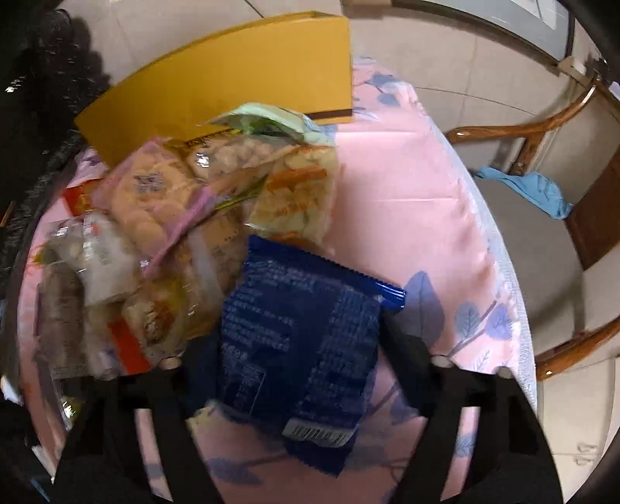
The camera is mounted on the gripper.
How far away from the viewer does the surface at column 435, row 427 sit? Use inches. 1.7 inches
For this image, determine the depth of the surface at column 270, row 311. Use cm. 10.3 centimeters
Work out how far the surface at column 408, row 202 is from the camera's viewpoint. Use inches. 6.6 inches
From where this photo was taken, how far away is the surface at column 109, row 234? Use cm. 11.6 centimeters
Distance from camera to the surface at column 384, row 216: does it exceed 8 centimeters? yes
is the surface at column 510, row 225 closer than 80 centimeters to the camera yes
